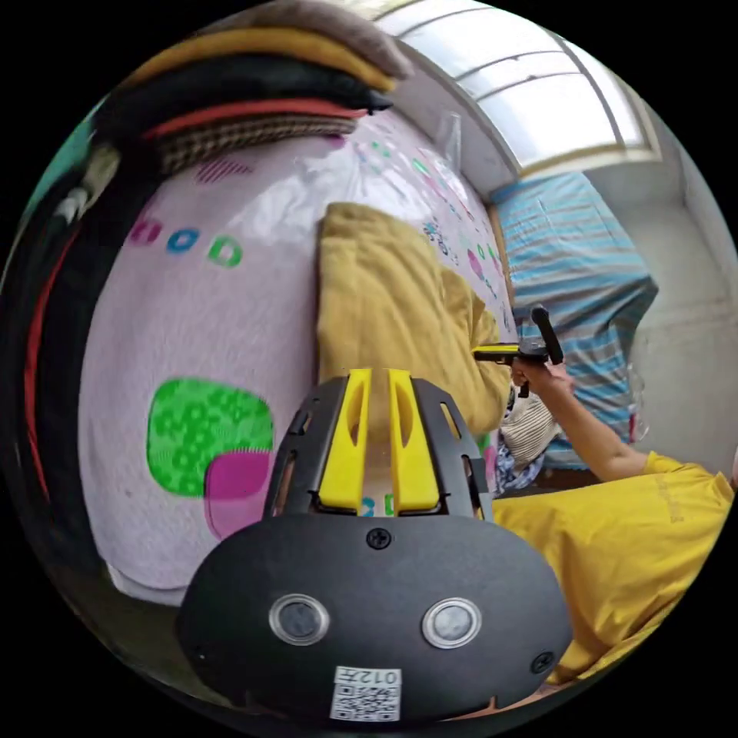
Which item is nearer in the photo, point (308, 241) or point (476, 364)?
point (308, 241)

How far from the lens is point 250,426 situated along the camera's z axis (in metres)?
0.241

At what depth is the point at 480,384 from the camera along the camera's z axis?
53.1cm

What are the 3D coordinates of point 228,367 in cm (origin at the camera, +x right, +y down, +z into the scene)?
(-17.8, -1.0, 23.1)

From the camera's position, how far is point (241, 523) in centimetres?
20.0

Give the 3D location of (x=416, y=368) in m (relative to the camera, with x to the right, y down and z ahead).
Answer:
(0.068, -0.012, 0.336)

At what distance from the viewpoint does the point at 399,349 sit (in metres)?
0.322

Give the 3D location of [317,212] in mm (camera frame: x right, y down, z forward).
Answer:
(-111, -327, 350)

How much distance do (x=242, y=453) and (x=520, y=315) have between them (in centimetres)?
179.9

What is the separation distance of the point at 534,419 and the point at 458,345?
723 millimetres

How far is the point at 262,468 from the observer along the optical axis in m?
0.240

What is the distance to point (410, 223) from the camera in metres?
0.578

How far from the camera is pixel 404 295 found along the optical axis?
0.344 metres

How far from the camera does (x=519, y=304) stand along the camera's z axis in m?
1.336

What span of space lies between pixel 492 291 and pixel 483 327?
0.678 metres

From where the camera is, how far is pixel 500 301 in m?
1.178

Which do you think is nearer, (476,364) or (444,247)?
(476,364)

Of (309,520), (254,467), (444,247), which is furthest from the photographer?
(444,247)

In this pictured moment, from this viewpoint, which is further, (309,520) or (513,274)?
(513,274)

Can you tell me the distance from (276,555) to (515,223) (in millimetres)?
2362

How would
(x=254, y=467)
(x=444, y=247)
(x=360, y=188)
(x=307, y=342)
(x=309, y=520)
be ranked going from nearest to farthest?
(x=309, y=520)
(x=254, y=467)
(x=307, y=342)
(x=360, y=188)
(x=444, y=247)

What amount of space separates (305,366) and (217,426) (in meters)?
0.146

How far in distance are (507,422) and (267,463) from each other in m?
0.968
